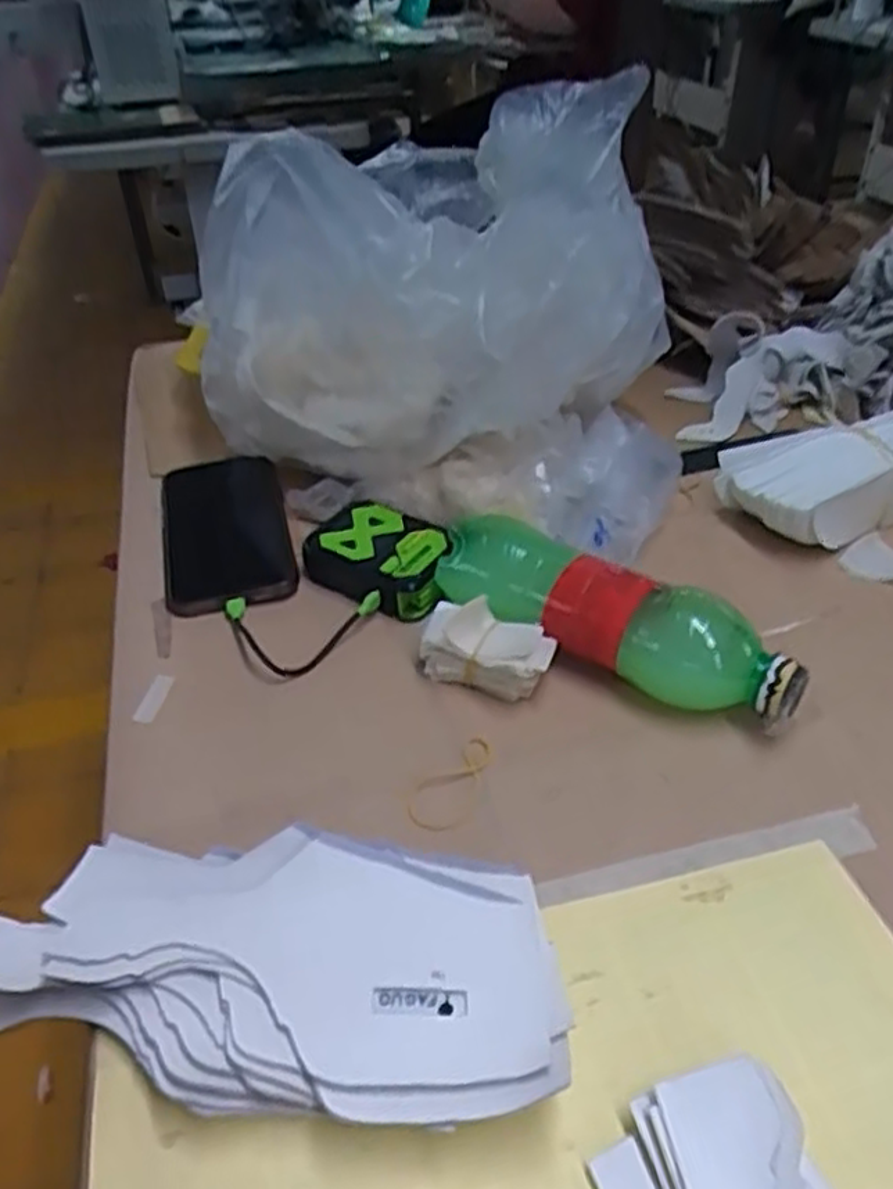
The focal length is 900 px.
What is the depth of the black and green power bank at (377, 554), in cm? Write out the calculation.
Opposite edges: (304, 541), (445, 596)
Real size ≈ 9.4 cm
Size in pixels = √((445 - 304)² + (596 - 541)²) = 151 px
Depth = focal length · real size / size in pixels = 900 · 9.4 / 151 = 56.0 cm
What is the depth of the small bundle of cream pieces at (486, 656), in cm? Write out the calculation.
Opposite edges: (423, 626), (552, 662)
Real size ≈ 7.2 cm
Size in pixels = √((552 - 423)² + (662 - 626)²) = 134 px
Depth = focal length · real size / size in pixels = 900 · 7.2 / 134 = 48.4 cm
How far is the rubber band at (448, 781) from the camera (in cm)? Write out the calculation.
Opposite edges: (409, 818), (490, 749)
Real size ≈ 5.2 cm
Size in pixels = √((490 - 409)² + (818 - 749)²) = 106 px
Depth = focal length · real size / size in pixels = 900 · 5.2 / 106 = 44.2 cm
